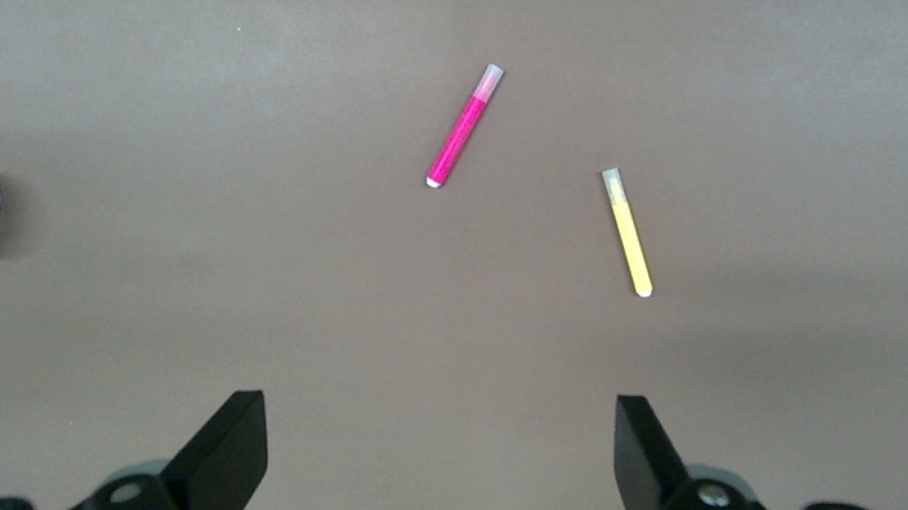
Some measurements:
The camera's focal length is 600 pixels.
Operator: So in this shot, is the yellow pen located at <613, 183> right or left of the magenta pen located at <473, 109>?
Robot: right
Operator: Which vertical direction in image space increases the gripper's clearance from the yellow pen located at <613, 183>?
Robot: down
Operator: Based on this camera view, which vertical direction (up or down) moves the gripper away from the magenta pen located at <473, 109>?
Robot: down
